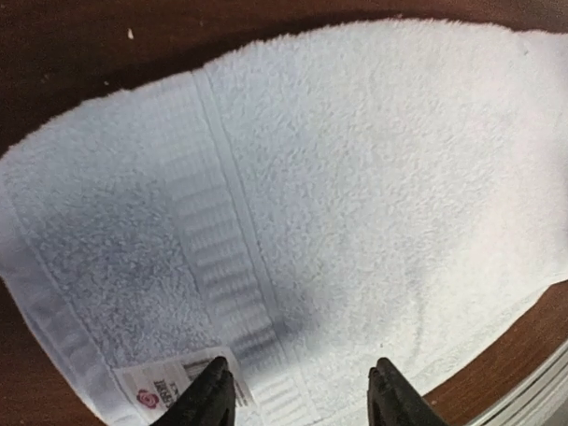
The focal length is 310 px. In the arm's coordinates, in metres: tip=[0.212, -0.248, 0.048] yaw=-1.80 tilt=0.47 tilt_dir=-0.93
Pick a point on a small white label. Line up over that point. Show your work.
Small white label: pixel (164, 390)
Spot straight below the gripper: (279, 337)
Offset right in the image ≈ -0.048 m
Offset up in the image ≈ -0.016 m
Image right, in the arm's axes = (cos(yaw), sin(yaw)) = (cos(-1.80), sin(-1.80)) = (-0.227, -0.974)
Image up, in the arm's axes = (-sin(yaw), cos(yaw)) = (0.974, -0.227)
Move = offset right * image right + offset up * image up = -0.048 * (-0.227, -0.974) + (-0.016) * (0.974, -0.227) = (-0.005, 0.050) m
Goal = tip + move = (0.212, -0.248) + (-0.005, 0.050) = (0.207, -0.198) m
Length of the move = sqrt((-0.005)^2 + 0.050^2) = 0.050 m
Lined up before the move (within 0.02 m)? 0.050 >= 0.02, so no
